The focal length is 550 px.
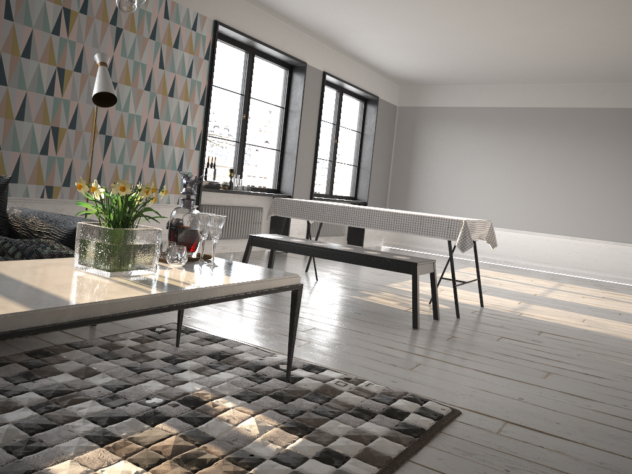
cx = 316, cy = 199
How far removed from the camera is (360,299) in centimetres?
468

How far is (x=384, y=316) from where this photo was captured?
162 inches

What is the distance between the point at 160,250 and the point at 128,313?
0.80 metres

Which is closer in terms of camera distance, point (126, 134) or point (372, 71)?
point (126, 134)

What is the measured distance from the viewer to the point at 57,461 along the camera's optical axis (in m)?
1.60

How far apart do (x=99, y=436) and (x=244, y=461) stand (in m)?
0.49

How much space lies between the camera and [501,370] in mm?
3050

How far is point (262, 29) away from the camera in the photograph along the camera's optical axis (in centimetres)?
666

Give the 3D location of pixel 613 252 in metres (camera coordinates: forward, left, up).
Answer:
(8.23, -4.48, -0.79)

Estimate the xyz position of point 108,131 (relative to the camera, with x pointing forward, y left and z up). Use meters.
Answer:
(4.96, 1.88, 0.62)

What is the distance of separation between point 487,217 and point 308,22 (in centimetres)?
457

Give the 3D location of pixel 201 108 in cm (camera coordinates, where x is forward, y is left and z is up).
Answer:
(591, 124, 98)

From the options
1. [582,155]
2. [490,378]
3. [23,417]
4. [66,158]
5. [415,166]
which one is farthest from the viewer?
[415,166]

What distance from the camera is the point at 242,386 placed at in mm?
2339

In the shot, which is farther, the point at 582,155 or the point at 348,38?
the point at 582,155

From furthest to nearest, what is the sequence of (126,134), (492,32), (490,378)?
(492,32), (126,134), (490,378)

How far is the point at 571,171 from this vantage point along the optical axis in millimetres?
8590

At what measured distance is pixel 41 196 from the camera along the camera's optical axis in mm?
4475

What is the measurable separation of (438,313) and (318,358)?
1.58 meters

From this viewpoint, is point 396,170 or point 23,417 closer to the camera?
point 23,417

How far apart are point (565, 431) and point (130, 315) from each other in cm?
182

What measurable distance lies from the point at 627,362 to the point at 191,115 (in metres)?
4.48

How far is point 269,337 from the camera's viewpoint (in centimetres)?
321
